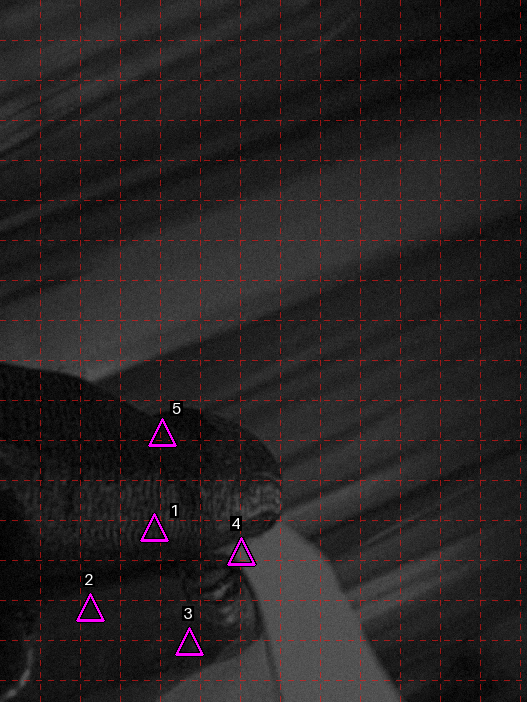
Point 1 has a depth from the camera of 67 mm.
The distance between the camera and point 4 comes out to 81 mm.
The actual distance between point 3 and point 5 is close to 19 mm.
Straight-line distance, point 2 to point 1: 8 mm.
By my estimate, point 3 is 70 mm from the camera.
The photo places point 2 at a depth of 62 mm.
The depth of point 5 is 73 mm.
